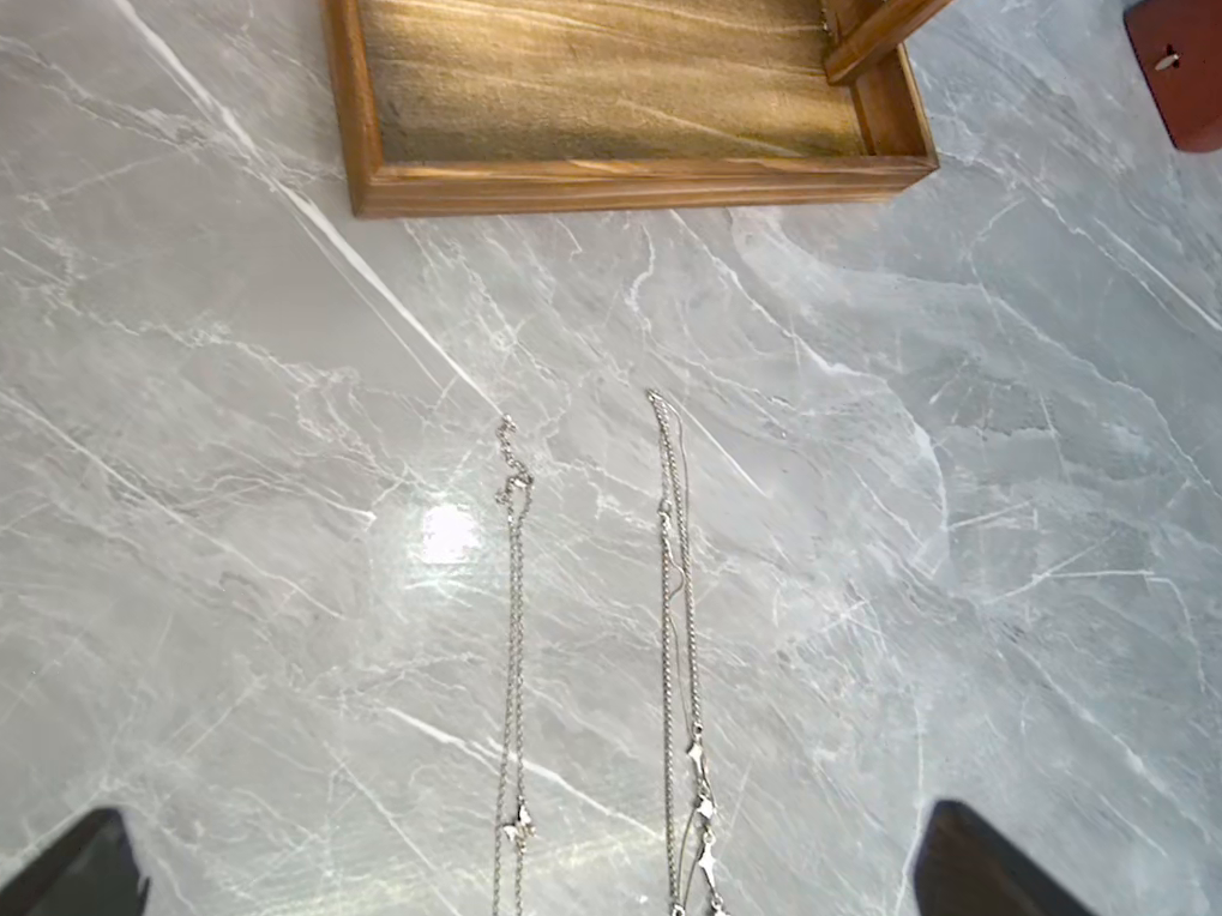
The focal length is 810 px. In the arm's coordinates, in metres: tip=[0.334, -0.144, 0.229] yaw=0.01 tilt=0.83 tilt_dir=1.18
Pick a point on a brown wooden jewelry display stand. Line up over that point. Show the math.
Brown wooden jewelry display stand: pixel (609, 37)
Spot straight below the gripper: (301, 711)
Error right in the picture ≈ 0.128 m
Error up in the picture ≈ 0.292 m
Picture right, in the arm's axes = (cos(yaw), sin(yaw)) = (cos(0.01), sin(0.01)) = (1.000, 0.010)
Picture up, in the arm's axes = (-sin(yaw), cos(yaw)) = (-0.010, 1.000)
Move = error right · picture right + error up · picture up = 0.128 · (1.000, 0.010) + 0.292 · (-0.010, 1.000) = (0.125, 0.293) m
New position = tip + move = (0.334, -0.144) + (0.125, 0.293) = (0.459, 0.149) m
Length of the move = √(0.125² + 0.293²) = 0.319 m
Lined up before the move (within 0.02 m)? 0.319 ≥ 0.02, so no
